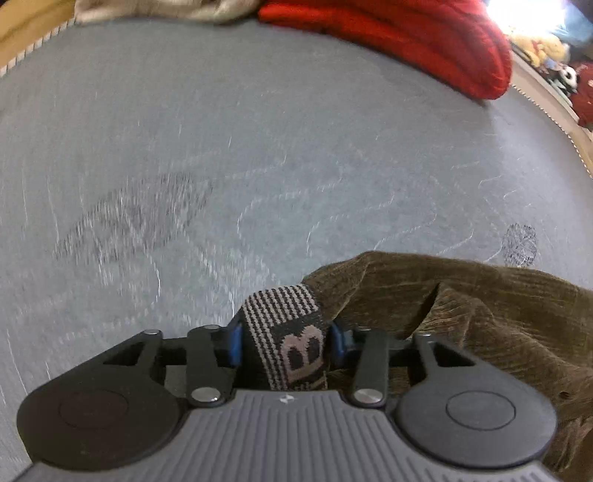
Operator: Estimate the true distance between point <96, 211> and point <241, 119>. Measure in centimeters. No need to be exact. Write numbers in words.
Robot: Eighteen centimetres
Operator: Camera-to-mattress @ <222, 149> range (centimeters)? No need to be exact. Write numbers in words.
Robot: Twenty-five centimetres
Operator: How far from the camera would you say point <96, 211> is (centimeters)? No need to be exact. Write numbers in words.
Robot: Twenty centimetres
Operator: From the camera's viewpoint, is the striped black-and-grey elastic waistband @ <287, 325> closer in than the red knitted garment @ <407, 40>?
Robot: Yes
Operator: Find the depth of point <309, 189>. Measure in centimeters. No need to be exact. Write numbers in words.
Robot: Twenty-four centimetres
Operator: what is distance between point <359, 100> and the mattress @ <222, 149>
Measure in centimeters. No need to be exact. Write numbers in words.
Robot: Twenty-two centimetres
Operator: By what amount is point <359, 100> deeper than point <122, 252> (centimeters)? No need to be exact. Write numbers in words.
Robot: Fifteen centimetres
